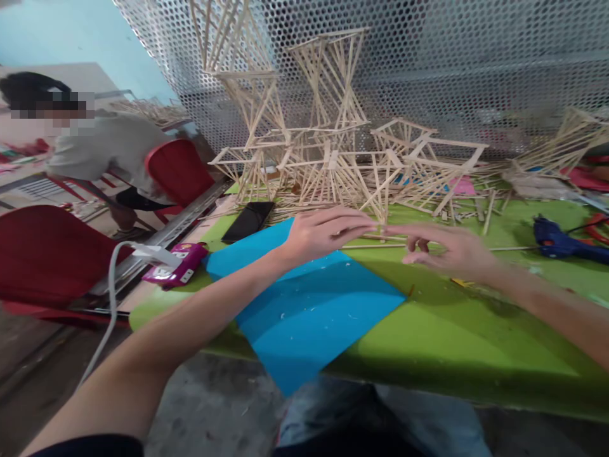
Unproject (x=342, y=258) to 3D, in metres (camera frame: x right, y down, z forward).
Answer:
(0.068, 0.070, 0.346)

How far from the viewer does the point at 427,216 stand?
0.397 meters

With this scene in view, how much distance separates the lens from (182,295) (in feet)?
1.158

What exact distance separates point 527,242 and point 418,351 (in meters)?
0.313

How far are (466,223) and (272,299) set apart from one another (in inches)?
15.91

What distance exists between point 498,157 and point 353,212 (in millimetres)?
597

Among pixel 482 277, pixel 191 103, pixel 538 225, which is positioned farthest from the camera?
pixel 191 103

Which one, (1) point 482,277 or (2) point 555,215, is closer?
(1) point 482,277

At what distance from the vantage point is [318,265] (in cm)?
34.4

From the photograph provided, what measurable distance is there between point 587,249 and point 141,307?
704 mm

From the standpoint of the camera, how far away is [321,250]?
0.254 m

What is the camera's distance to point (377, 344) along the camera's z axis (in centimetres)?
23.9

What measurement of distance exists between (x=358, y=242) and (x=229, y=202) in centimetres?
37.2

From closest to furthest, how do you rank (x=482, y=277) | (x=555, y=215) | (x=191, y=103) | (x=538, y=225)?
(x=482, y=277)
(x=538, y=225)
(x=555, y=215)
(x=191, y=103)

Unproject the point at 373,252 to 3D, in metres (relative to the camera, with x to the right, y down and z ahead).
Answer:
(0.125, 0.058, 0.347)

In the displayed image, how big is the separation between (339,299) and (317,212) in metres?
0.172

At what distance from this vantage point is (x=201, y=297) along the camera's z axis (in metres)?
0.265

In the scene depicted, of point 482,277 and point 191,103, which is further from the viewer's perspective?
point 191,103

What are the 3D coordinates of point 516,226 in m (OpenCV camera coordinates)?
(0.402, -0.004, 0.341)

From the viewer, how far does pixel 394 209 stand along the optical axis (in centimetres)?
43.1

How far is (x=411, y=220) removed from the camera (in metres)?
0.399

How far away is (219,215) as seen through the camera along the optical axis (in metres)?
0.526
